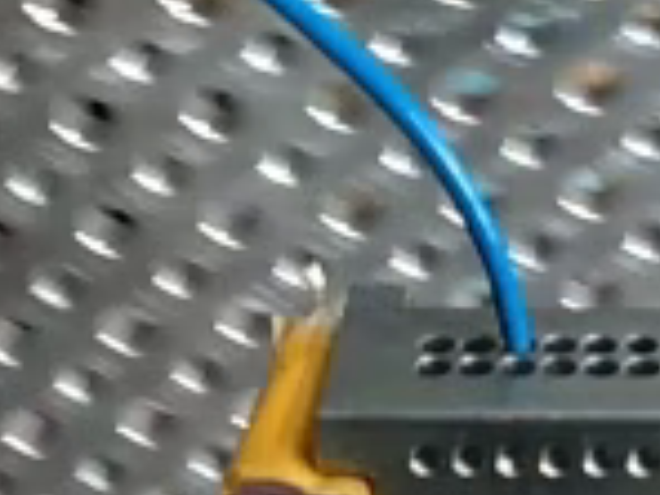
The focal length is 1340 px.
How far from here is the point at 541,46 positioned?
210 mm

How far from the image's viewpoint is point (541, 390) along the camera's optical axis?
0.398 ft

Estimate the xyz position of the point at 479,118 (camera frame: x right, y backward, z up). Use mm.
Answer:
(24, -217, 21)

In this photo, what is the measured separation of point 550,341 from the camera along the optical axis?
0.420ft

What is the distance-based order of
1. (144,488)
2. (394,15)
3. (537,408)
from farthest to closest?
(144,488) > (394,15) > (537,408)

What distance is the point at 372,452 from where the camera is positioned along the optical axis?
0.403 feet

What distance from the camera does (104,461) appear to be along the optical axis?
0.259 metres

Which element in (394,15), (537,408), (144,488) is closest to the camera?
(537,408)

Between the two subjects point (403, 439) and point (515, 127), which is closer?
point (403, 439)

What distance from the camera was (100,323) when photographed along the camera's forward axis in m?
0.243

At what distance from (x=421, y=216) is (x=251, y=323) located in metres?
0.037

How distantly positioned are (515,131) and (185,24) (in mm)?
55

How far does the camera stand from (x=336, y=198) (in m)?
0.227

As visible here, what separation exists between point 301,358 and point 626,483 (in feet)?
0.119

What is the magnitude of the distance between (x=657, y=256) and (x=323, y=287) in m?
0.058

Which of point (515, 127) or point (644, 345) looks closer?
point (644, 345)

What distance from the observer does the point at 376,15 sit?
0.688 feet

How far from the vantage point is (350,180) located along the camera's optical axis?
0.225 meters

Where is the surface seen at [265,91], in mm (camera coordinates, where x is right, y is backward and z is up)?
(-10, -218, 25)

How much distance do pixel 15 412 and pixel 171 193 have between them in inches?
2.12

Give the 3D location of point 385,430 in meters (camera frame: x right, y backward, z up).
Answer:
(0.005, -0.122, -0.016)

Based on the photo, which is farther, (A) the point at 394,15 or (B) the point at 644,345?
(A) the point at 394,15

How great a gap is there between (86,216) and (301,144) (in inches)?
1.50
